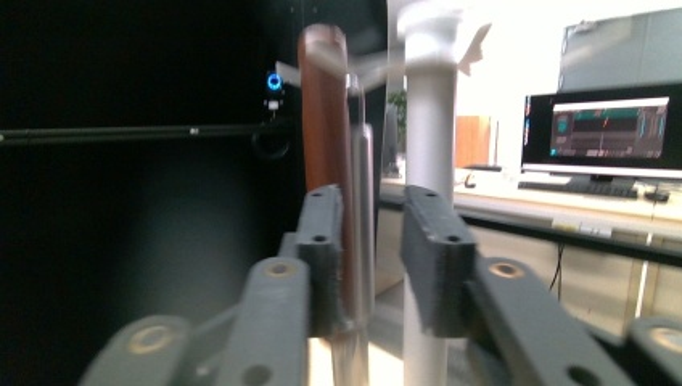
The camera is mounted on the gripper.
Of the spot at pixel (x=44, y=208) and the spot at pixel (x=206, y=285), is the latter farther from the camera?
Yes.

What's the depth to the spot at pixel (x=126, y=245)? Tell me briefly.
Estimated at 1181 mm.

Quick one: depth of the spot at pixel (x=131, y=164)? Tell me briefly.
1163 mm, roughly.

Give me the range from the camera to the spot at pixel (x=44, y=197). Tell me briefly.
That's 1008 mm.

Is the separation between the spot at pixel (x=126, y=197) and the camera under 700 mm?
No.

How far away does the spot at pixel (x=113, y=232) sit from the point where this was shot? Tell me briefly.
Depth: 1147 mm.

